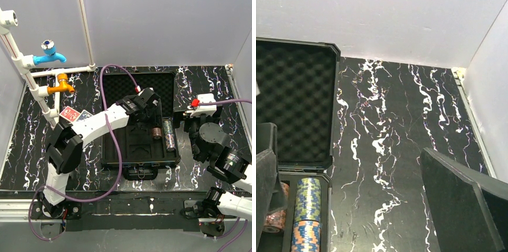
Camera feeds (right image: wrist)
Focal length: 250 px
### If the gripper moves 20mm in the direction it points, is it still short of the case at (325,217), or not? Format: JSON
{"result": true}

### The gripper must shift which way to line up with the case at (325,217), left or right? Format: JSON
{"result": "left"}

